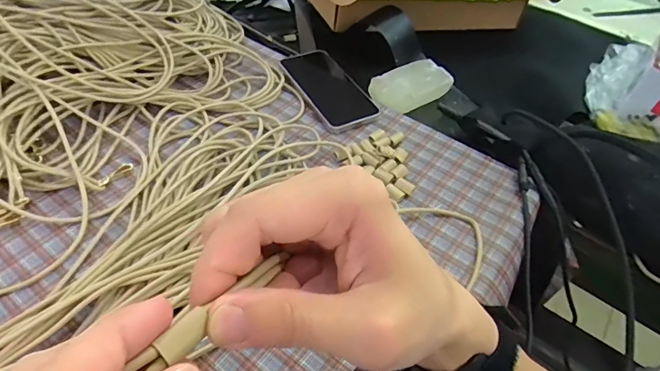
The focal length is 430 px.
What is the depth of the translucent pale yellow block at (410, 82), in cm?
60.4
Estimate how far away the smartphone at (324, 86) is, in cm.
55.4
